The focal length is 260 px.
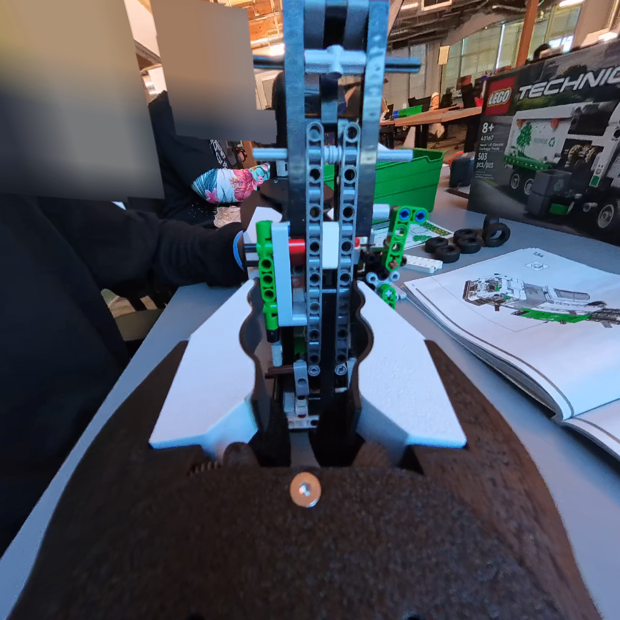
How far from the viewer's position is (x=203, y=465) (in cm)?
6.2

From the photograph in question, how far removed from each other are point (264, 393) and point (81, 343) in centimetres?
31.7

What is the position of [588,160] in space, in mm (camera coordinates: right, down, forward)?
(324, -173, 302)

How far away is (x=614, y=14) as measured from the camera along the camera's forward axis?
4343 millimetres

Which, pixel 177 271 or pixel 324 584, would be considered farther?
pixel 177 271

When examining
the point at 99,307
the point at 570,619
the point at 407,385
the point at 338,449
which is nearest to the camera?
the point at 570,619

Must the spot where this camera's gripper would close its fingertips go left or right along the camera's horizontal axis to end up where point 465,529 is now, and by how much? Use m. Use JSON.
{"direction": "right", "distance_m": 0.027}

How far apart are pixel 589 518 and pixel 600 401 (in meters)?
0.069

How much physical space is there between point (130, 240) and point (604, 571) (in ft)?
1.701

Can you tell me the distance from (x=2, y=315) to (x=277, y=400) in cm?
25.7

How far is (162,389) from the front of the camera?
0.074m

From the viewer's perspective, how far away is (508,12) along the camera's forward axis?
482.5 cm

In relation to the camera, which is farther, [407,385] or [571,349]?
[571,349]

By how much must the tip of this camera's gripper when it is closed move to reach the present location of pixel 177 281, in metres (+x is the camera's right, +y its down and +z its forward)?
(-0.221, -0.032, 0.284)

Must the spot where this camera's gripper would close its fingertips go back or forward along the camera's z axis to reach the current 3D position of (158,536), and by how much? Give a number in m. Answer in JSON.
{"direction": "back", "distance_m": 0.108}

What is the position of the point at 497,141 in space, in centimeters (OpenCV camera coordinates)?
(28.2, -25.4, 39.2)

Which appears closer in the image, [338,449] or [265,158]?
[265,158]

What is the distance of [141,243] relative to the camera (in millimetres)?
390

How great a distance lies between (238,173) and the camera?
0.857 metres

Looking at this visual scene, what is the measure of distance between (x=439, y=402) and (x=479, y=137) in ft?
1.694

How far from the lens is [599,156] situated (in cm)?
29.2

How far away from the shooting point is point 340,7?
0.298 feet

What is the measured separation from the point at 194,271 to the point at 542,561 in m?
0.444

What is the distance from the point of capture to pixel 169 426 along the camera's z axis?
0.065m

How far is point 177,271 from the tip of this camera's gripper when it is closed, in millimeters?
347

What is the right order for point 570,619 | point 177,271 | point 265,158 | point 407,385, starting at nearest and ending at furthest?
point 570,619 → point 407,385 → point 265,158 → point 177,271

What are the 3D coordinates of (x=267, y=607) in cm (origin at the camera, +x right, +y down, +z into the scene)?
(-0.6, 4.3, 3.7)
